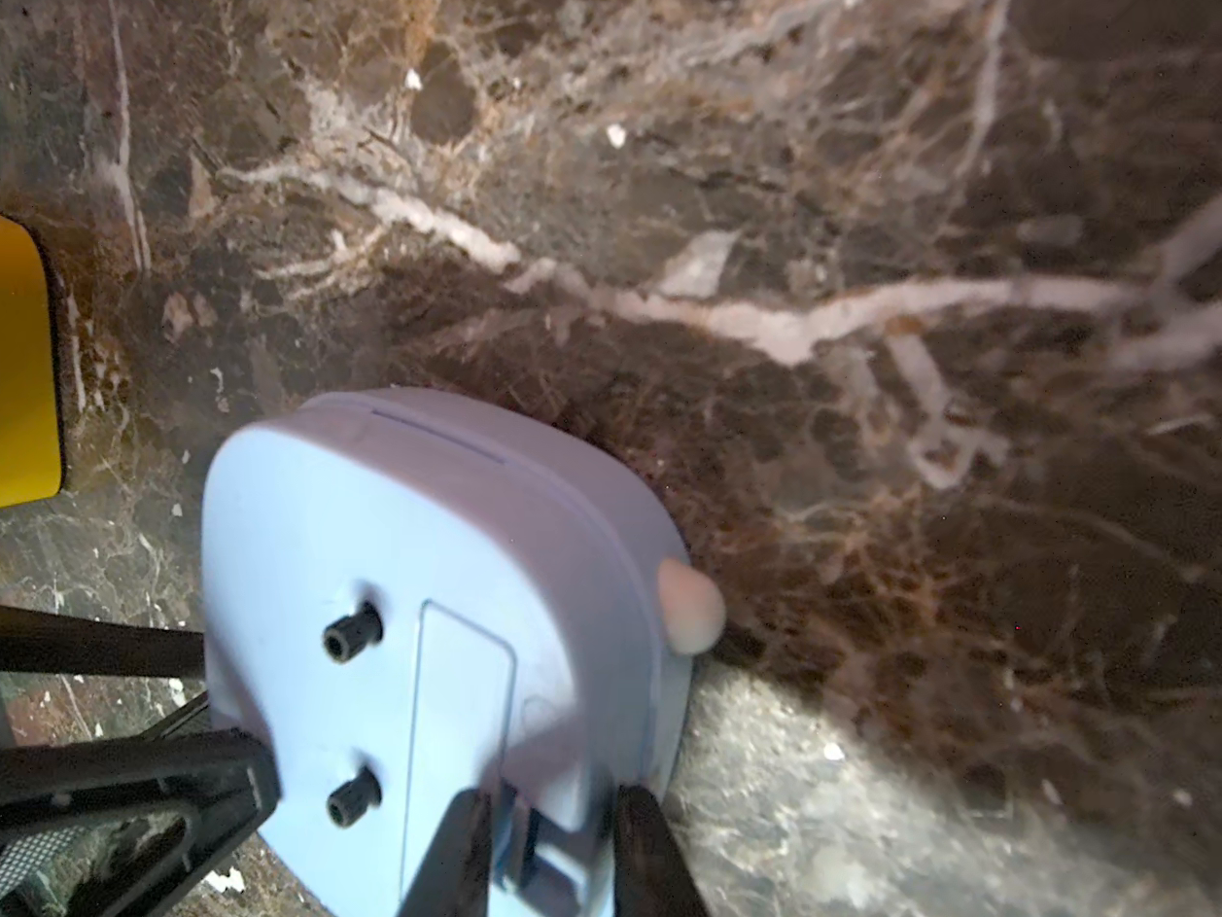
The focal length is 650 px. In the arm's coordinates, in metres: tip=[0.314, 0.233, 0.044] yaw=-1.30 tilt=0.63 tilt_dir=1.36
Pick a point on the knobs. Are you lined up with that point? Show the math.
Knobs: pixel (351, 631)
Where the gripper would land if lowered vertically: (551, 816)
Error right in the image ≈ -0.029 m
Error up in the image ≈ 0.024 m
Image right, in the arm's axes = (cos(yaw), sin(yaw)) = (cos(-1.30), sin(-1.30)) = (0.267, -0.964)
Image up, in the arm's axes = (-sin(yaw), cos(yaw)) = (0.964, 0.267)
Move = error right · image right + error up · image up = -0.029 · (0.267, -0.964) + 0.024 · (0.964, 0.267) = (0.015, 0.034) m
Goal = tip + move = (0.314, 0.233) + (0.015, 0.034) = (0.329, 0.267) m
Length of the move = √(0.015² + 0.034²) = 0.037 m
Lined up (within 0.02 m)? 0.037 ≥ 0.02, so no
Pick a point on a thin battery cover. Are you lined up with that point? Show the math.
Thin battery cover: pixel (462, 701)
Where the gripper would land if lowered vertically: (551, 816)
Error right in the image ≈ -0.012 m
Error up in the image ≈ 0.016 m
Image right, in the arm's axes = (cos(yaw), sin(yaw)) = (cos(-1.30), sin(-1.30)) = (0.267, -0.964)
Image up, in the arm's axes = (-sin(yaw), cos(yaw)) = (0.964, 0.267)
Move = error right · image right + error up · image up = -0.012 · (0.267, -0.964) + 0.016 · (0.964, 0.267) = (0.012, 0.016) m
Goal = tip + move = (0.314, 0.233) + (0.012, 0.016) = (0.326, 0.249) m
Length of the move = √(0.012² + 0.016²) = 0.02000 m
Lined up (within 0.02 m)? 0.02000 ≥ 0.02, so no
